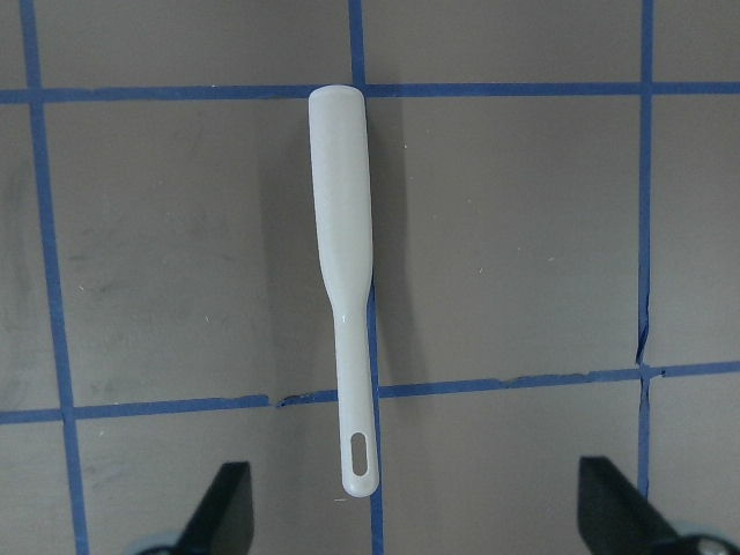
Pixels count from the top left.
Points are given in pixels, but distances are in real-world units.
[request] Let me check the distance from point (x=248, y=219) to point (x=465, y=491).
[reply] That's roughly 29.2 cm.
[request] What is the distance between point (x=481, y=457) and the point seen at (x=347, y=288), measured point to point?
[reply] Roughly 20.2 cm.
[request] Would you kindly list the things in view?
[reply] White utensil, grey surface, blue grid lines, dark gripper fingers
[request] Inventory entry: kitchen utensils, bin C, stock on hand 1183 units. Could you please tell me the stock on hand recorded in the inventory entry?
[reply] The recorded stock on hand is 1183 units.
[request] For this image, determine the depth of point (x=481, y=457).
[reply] I'd estimate 45.6 cm.
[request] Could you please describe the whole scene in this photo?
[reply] A long white utensil with a wide, flat upper part and a narrower handle lies on a grey surface marked with a grid of blue lines. The handle has an oval hole near its end. Dark gripper fingers are visible at the lower left and lower right edges.
